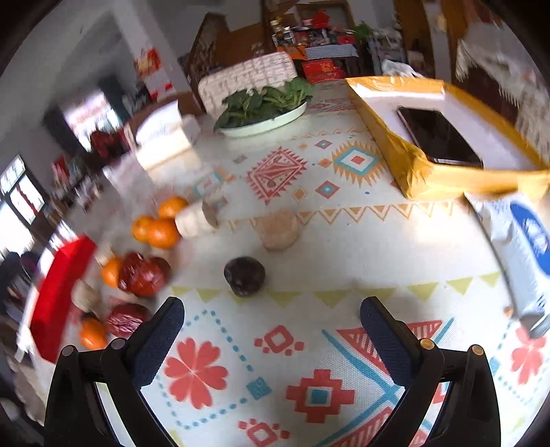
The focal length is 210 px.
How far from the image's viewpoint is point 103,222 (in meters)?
0.34

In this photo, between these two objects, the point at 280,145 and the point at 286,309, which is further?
the point at 280,145

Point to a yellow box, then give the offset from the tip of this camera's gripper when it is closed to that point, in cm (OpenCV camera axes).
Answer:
[430,172], offset (11.1, -8.3, -1.6)

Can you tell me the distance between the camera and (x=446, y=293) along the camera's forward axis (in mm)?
96

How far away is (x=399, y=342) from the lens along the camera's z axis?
0.213 feet

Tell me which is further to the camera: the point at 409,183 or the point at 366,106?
the point at 366,106

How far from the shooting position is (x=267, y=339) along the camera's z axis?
0.12 meters

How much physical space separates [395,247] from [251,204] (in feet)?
0.45

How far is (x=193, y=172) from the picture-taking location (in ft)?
0.99

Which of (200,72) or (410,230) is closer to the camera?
(410,230)

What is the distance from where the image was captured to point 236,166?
266 mm

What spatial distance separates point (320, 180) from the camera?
7.73 inches

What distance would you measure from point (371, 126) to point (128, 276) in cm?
31.2

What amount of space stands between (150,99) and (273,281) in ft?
10.24

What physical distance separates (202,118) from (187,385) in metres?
0.66

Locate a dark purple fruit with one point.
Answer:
(244, 275)

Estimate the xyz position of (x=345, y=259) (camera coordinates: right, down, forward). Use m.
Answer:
(0.051, 0.015, 0.137)

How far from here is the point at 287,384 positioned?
0.323ft

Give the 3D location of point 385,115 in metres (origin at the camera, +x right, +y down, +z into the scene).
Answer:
(0.169, -0.182, 0.243)

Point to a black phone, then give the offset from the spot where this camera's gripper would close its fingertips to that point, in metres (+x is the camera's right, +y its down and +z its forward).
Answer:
(440,137), offset (0.197, -0.153, 0.038)
